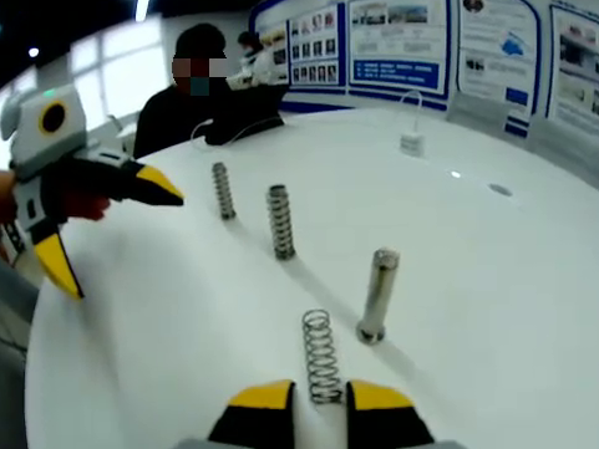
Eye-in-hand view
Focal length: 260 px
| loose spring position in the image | x=320, y=355 |
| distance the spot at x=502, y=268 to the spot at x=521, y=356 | 8.9 centimetres |
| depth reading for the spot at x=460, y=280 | 16.3 centimetres |
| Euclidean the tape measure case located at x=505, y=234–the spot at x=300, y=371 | not visible |
